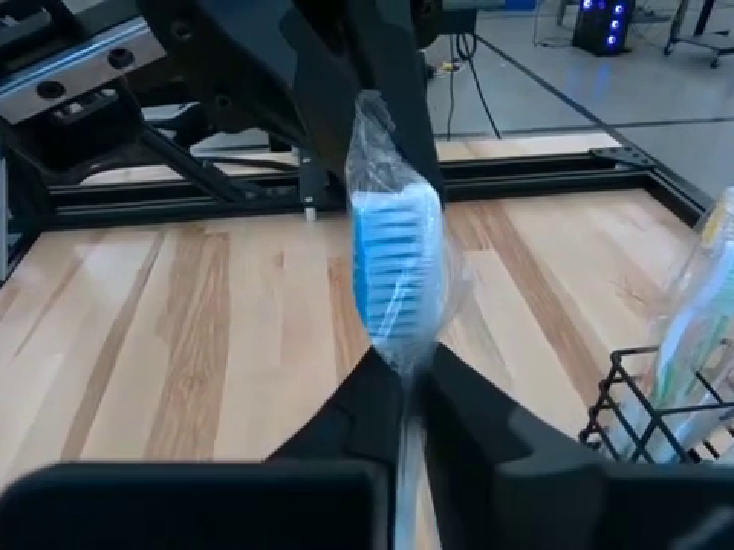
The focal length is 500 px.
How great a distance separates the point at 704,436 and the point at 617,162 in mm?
480

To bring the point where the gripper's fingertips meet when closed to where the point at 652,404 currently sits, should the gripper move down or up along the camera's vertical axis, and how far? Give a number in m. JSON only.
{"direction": "down", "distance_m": 0.042}

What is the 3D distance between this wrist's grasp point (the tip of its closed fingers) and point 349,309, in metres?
0.34

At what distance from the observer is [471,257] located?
0.51 metres

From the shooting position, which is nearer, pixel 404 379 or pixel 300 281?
pixel 404 379

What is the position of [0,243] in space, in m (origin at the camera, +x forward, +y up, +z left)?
(0.481, 0.031, 0.361)

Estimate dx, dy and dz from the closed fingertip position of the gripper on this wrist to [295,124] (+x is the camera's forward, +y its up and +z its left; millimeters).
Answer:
(22, 59, 28)

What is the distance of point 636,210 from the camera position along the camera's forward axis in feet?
1.91

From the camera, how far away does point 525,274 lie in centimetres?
48.5

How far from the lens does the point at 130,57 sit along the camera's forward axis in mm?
132

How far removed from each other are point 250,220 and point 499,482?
54.2 centimetres

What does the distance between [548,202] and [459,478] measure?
57.8 cm

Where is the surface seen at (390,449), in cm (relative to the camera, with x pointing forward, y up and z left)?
(6.2, -2.2, -0.3)

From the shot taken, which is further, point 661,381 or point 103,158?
point 661,381

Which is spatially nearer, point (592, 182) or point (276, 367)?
point (276, 367)

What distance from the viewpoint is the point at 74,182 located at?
62.6 centimetres

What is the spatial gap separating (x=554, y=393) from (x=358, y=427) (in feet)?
1.11

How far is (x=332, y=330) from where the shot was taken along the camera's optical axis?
0.42m

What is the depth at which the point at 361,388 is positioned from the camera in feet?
0.26

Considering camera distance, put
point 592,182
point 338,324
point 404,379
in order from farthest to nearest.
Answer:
point 592,182, point 338,324, point 404,379

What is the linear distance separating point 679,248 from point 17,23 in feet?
1.89

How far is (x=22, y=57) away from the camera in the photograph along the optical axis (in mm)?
127

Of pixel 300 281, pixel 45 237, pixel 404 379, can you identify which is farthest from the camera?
pixel 45 237

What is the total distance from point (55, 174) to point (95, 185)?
511 mm

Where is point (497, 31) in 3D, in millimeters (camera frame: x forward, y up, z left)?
(4915, 2414, -1294)

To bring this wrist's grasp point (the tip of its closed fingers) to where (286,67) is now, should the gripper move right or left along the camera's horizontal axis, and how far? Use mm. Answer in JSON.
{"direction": "left", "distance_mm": 26}

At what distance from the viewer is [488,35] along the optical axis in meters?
4.84
